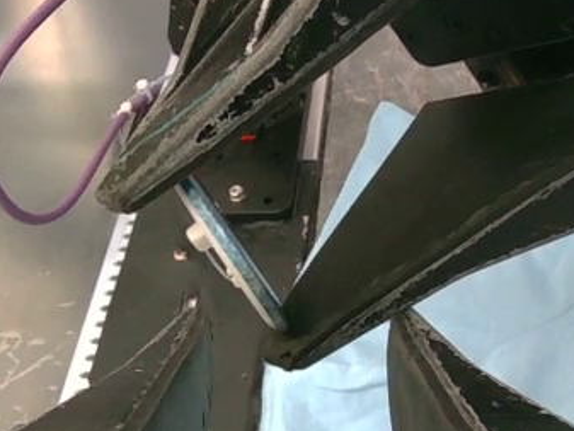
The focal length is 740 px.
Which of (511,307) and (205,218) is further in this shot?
(511,307)

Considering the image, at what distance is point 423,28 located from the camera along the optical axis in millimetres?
167

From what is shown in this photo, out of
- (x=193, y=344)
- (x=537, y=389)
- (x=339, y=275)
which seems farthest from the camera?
(x=537, y=389)

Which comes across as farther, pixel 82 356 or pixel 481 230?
pixel 82 356

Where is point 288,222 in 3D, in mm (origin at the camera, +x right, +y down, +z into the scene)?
(2, 5, 458)

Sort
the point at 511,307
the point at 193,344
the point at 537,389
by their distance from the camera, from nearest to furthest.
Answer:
the point at 193,344, the point at 537,389, the point at 511,307

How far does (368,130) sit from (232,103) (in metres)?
0.391

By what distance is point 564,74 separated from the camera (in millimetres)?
152

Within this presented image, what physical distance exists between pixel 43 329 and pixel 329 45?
37.2 cm

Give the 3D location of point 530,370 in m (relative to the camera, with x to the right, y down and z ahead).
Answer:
(0.123, 0.079, 0.366)

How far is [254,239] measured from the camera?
1.491 ft

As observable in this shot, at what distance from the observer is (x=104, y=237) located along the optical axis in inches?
18.90

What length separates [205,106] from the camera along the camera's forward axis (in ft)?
0.406

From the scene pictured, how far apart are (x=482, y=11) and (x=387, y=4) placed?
2.00 inches

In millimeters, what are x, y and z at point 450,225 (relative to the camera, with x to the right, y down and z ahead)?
(31, 2, 138)

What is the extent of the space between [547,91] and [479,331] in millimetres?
255

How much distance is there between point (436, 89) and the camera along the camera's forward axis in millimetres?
515

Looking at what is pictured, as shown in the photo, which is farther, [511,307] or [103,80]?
[103,80]

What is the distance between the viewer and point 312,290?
150 mm

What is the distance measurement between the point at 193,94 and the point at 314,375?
26.9 centimetres

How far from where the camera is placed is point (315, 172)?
1.588 ft

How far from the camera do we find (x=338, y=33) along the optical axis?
0.113m

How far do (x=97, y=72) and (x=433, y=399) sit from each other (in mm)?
548
